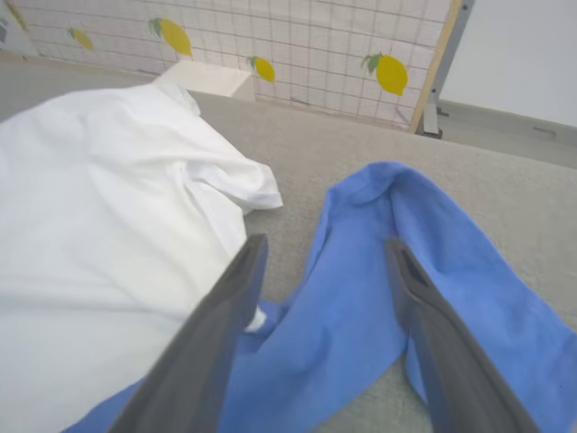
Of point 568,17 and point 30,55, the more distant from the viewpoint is point 30,55.
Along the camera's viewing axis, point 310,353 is 153 mm out.
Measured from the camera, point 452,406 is 58 mm away.
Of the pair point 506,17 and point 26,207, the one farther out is point 506,17.
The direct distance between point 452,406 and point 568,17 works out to 998 mm.
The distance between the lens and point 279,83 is 827 mm.
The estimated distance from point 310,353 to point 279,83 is 806 mm.
